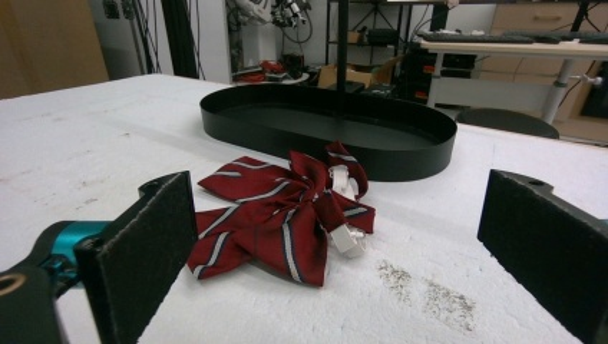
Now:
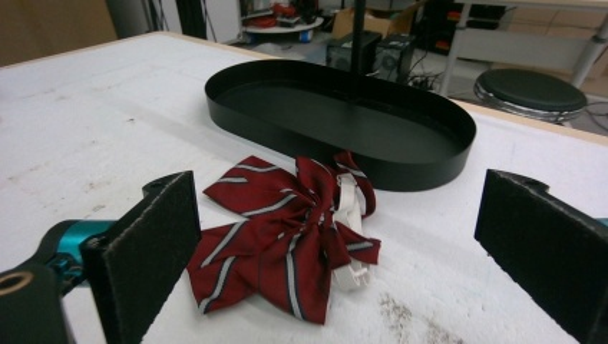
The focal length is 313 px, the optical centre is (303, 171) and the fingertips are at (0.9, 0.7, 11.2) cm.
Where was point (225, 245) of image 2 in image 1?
[221, 223]
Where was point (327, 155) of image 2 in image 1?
[319, 150]
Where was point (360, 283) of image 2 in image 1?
[357, 243]
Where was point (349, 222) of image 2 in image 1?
[343, 194]
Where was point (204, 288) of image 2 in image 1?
[199, 257]
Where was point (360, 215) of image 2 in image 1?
[354, 194]
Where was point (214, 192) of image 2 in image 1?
[208, 183]
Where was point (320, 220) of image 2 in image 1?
[314, 197]
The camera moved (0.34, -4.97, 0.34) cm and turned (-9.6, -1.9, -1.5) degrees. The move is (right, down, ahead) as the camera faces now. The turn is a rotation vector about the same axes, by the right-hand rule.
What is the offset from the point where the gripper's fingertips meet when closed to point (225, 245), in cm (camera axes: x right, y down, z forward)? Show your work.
Match in image 1: (221, 223)
Lens distortion: small
Without the rotation = (221, 223) rotated by (9.6, 1.9, 1.5) degrees = (232, 168)
Shift in y = 168 - 245 = -77 px
Pixels from centre = 168 - 171 = -3 px
Depth = (focal length * move down - pixels from centre * move ahead) / shift = (313 * (-4.97) - (-3) * 0.34) / (-77) = (-1555.61 - (-1.02)) / (-77) = -1554.59 / (-77) = 20.2 cm
Right of the camera = (x - centre x) * depth / focal length = (225 - 303) * 20.2 / 313 = -5.0 cm
Down from the camera = (y - centre y) * depth / focal length = (245 - 171) * 20.2 / 313 = 4.8 cm
From the fingertips = (right, down, depth) - fingertips = (-5.0, 4.8, 20.2) - (0.9, 0.7, 11.2) = (-5.9, 4.1, 9.0) cm
If I closed now, would that point be between the fingertips? no
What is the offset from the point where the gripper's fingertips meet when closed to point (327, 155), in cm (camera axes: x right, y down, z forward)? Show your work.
Match in image 1: (319, 150)
Lens distortion: small
Without the rotation = (319, 150) rotated by (9.6, 1.9, 1.5) degrees = (331, 97)
Shift in y = 97 - 155 = -58 px
Pixels from centre = 97 - 171 = -74 px
Depth = (focal length * move down - pixels from centre * move ahead) / shift = (313 * (-4.97) - (-74) * 0.34) / (-58) = (-1555.61 - (-25.16)) / (-58) = -1530.45 / (-58) = 26.4 cm
Right of the camera = (x - centre x) * depth / focal length = (327 - 303) * 26.4 / 313 = 2.0 cm
Down from the camera = (y - centre y) * depth / focal length = (155 - 171) * 26.4 / 313 = -1.3 cm
From the fingertips = (right, down, depth) - fingertips = (2.0, -1.3, 26.4) - (0.9, 0.7, 11.2) = (1.1, -2.0, 15.2) cm
If I closed now, would that point be between the fingertips? no
